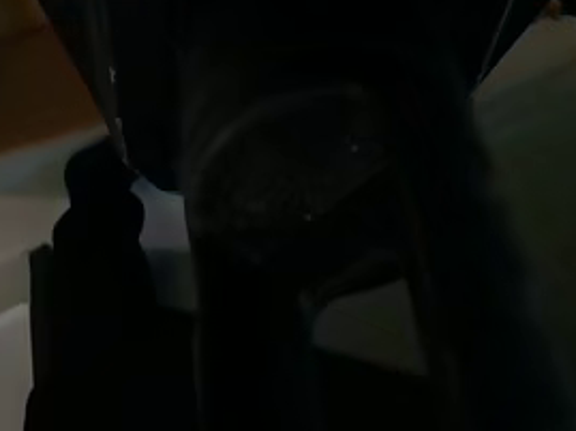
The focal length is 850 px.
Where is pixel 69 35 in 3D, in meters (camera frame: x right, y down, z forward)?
(-0.018, -0.015, 0.072)

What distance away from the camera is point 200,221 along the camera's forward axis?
0.223ft

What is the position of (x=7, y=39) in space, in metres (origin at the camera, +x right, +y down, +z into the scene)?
(-0.265, -0.166, 0.801)

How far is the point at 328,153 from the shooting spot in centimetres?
6.5

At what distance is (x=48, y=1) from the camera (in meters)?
0.07

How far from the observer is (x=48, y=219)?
1.08 m

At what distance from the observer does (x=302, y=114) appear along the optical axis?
0.06 metres

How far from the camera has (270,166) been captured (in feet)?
0.21

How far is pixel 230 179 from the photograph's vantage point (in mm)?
66

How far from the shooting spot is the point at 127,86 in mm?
73

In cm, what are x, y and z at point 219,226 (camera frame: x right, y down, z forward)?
(-0.5, 0.1, 6.8)

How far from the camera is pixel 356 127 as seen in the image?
0.211 feet
